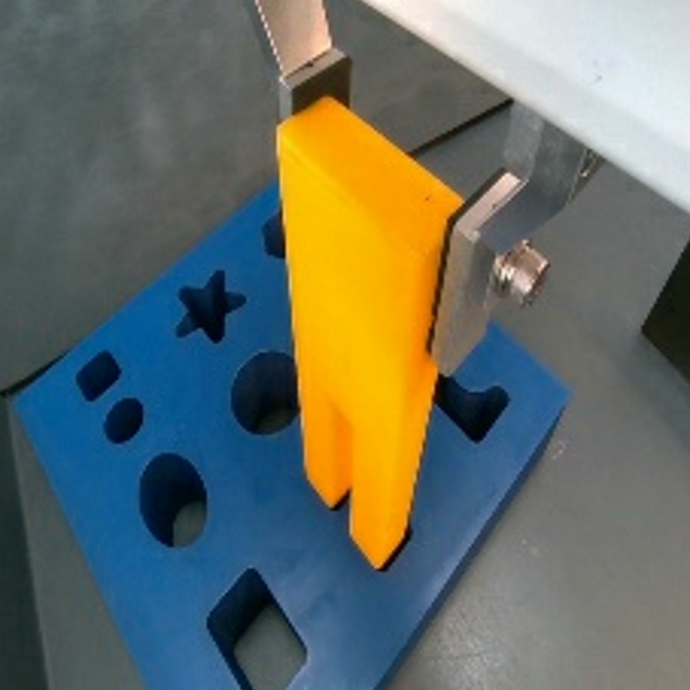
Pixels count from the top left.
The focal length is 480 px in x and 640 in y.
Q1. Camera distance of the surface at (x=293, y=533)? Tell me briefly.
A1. Estimated at 9 in.

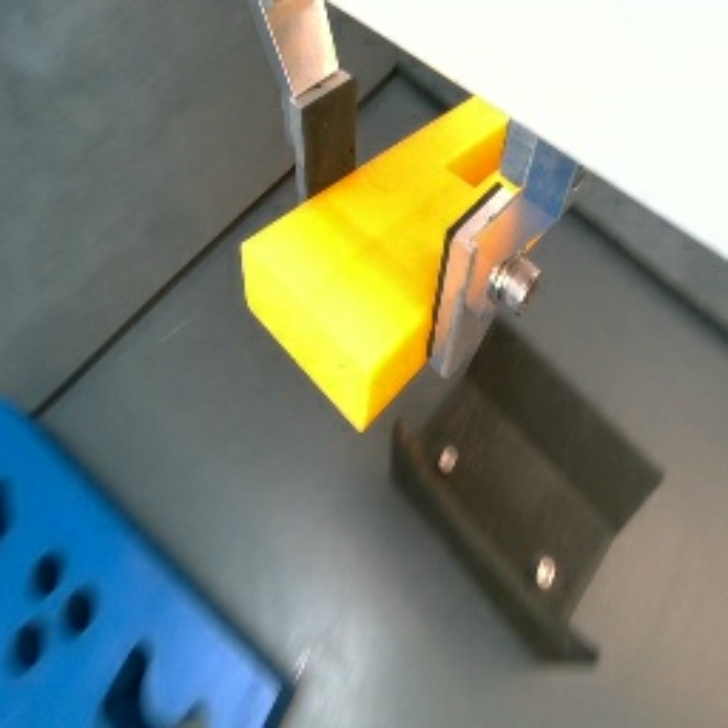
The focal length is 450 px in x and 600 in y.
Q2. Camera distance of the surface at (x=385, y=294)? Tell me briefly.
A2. Estimated at 5 in.

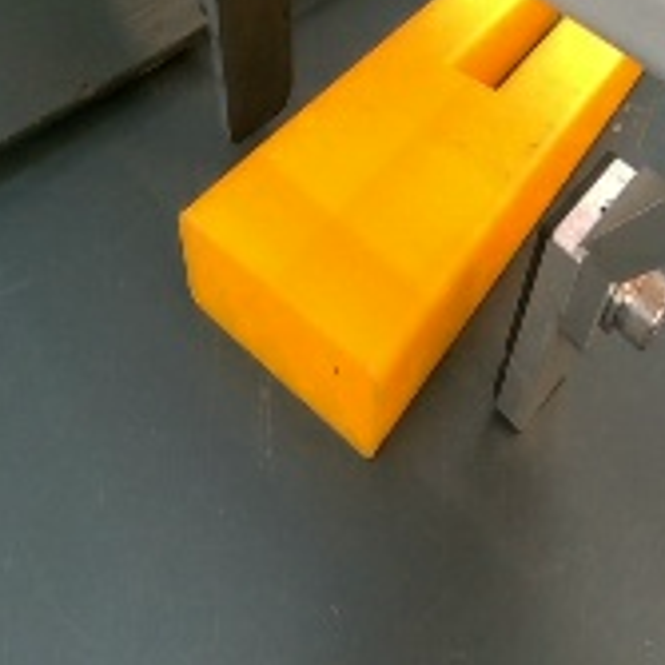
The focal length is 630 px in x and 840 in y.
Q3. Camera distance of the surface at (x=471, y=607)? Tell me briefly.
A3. Estimated at 4 in.

